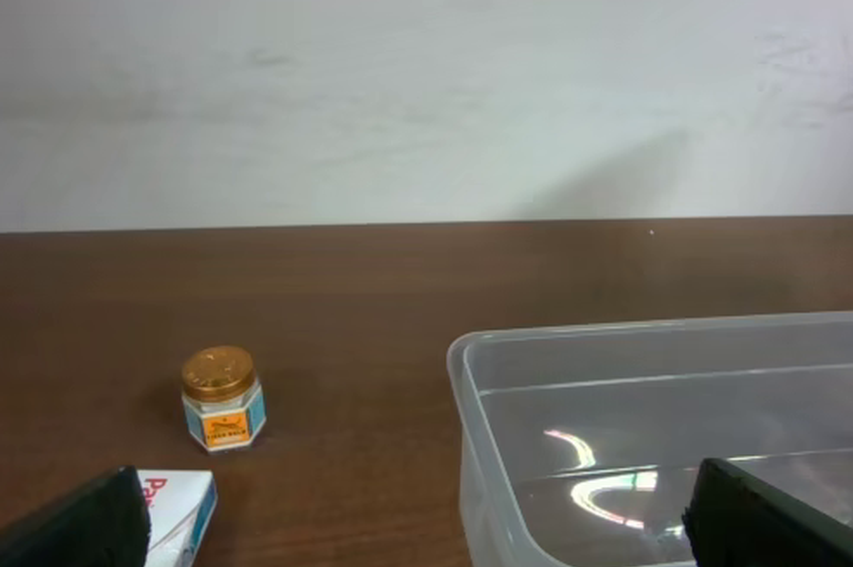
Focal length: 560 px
Q1. Rotate the picture 90 degrees clockwise: which edge, top or bottom, is the container at pixel (x=820, y=396) now closer to?
A1. Bottom

Q2. Which vertical line of a 3x3 composition grid lies closer to the container at pixel (x=820, y=396): right or left?
A2. Right

